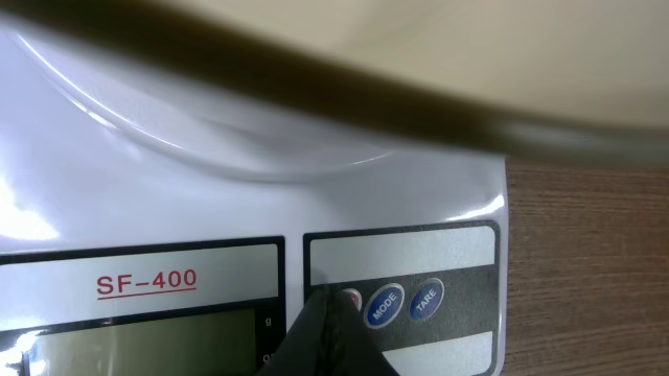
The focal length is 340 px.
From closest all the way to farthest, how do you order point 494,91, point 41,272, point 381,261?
point 41,272 < point 381,261 < point 494,91

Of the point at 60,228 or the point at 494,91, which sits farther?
the point at 494,91

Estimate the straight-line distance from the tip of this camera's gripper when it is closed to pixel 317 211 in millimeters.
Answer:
28

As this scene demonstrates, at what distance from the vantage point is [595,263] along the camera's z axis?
0.523 ft

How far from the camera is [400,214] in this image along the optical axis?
0.104m

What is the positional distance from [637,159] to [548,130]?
0.061 metres

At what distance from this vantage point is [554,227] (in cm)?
15.3

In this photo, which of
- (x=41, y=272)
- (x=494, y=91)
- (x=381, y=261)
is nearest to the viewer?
(x=41, y=272)

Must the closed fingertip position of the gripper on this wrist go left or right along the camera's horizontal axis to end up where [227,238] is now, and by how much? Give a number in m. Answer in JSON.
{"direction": "left", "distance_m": 0.027}

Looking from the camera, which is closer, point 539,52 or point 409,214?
point 409,214

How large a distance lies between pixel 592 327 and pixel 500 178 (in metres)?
0.101

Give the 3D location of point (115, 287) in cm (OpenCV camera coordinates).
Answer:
(-5.3, 2.4, 8.2)

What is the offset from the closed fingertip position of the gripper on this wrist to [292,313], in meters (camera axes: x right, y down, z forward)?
(-0.011, 0.002, 0.000)

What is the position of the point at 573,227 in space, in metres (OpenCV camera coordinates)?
(0.111, 0.018, 0.157)

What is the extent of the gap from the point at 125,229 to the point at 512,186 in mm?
145

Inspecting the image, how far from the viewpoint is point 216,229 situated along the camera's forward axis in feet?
0.290

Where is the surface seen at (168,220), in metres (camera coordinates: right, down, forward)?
(-0.042, 0.008, 0.085)

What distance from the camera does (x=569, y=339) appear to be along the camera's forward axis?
15.1cm

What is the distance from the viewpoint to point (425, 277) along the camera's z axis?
10.8cm

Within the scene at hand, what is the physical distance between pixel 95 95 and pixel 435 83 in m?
0.114

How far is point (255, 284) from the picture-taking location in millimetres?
92

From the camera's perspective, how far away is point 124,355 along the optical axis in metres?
0.083

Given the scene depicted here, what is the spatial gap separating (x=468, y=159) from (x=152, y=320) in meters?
0.105

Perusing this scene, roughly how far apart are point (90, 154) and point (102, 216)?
0.016m

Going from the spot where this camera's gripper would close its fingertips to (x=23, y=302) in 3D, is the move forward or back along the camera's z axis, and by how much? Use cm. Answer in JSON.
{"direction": "back", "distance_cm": 1.9}

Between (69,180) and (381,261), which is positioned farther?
(381,261)

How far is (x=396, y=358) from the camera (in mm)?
107
